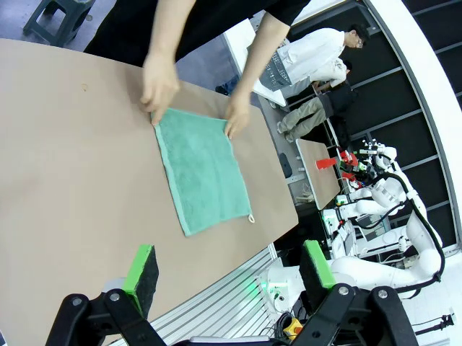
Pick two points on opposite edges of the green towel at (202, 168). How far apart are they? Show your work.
Physical span ≈ 33.0 cm
Edges: (188, 112), (217, 223)
Span in the image = sqrt((217 - 188)^2 + (223 - 112)^2) = 115 px
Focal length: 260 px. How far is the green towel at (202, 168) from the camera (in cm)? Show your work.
Depth = focal length * physical span / span in the image = 260 * 33.0 / 115 = 74.6 cm
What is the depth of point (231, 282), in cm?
87.4
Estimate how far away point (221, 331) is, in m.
0.74
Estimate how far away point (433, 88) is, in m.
3.43
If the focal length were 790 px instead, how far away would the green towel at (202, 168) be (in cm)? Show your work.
Depth = focal length * physical span / span in the image = 790 * 33.0 / 115 = 226.7 cm
